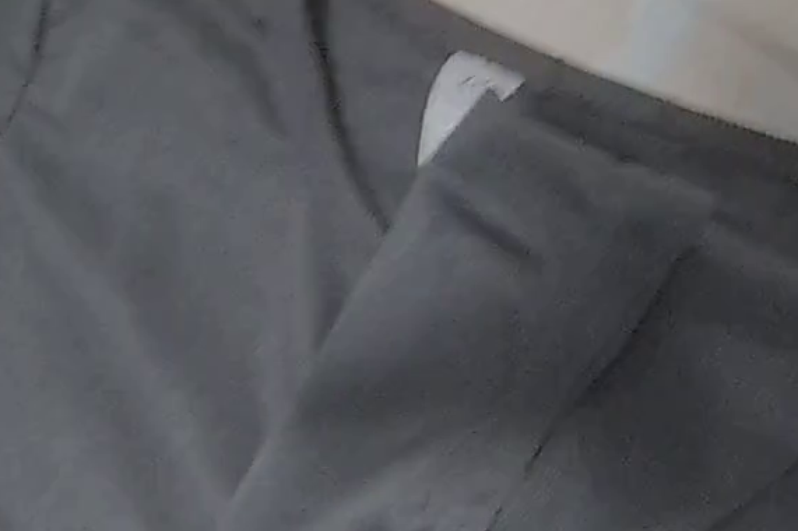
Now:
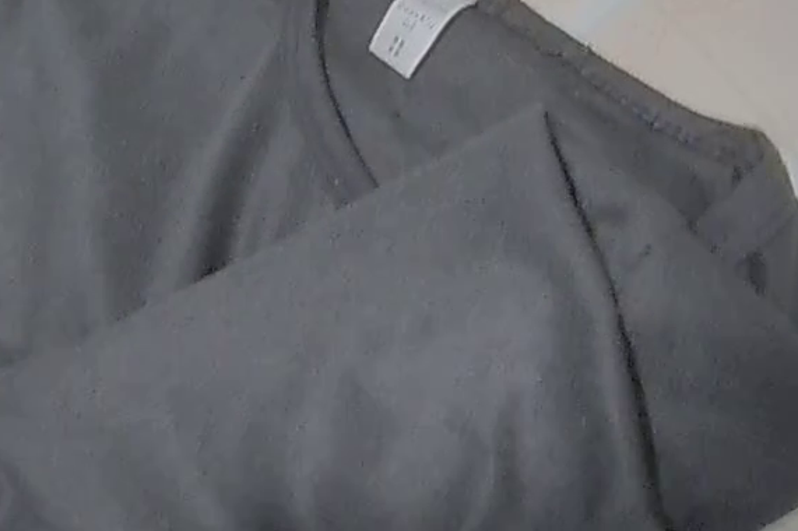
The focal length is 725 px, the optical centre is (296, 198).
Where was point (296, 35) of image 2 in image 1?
[327, 177]
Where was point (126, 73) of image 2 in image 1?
[154, 271]
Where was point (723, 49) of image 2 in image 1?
out of view
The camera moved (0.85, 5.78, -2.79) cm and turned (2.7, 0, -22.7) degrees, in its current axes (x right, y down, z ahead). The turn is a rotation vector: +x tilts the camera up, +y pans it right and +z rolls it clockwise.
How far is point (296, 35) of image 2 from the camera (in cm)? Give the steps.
Match in image 1: (327, 177)
Lens distortion: small
Without the rotation = (327, 177) rotated by (-2.7, 0, 22.7) degrees = (326, 224)
Disparity in y = 224 - 35 = 189 px
Pixels from centre = 224 - 198 = 26 px
Depth = (focal length × move down - pixels from centre × move ahead) / disparity = (725 × 5.78 - 26 × (-2.79)) / 189 = (4190.5 - (-72.54)) / 189 = 4263.04 / 189 = 22.6 cm
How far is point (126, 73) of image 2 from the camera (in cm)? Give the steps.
Match in image 1: (154, 271)
Lens distortion: small
Without the rotation = (154, 271) rotated by (-2.7, 0, 22.7) degrees = (130, 244)
Disparity in y = 244 - 73 = 171 px
Pixels from centre = 244 - 198 = 46 px
Depth = (focal length × move down - pixels from centre × move ahead) / disparity = (725 × 5.78 - 46 × (-2.79)) / 171 = (4190.5 - (-128.34)) / 171 = 4318.84 / 171 = 25.3 cm
